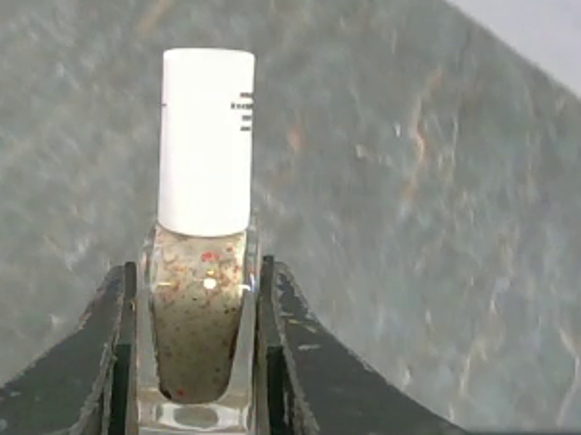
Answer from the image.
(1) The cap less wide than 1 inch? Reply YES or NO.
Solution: YES
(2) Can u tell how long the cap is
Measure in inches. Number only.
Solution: 1.2
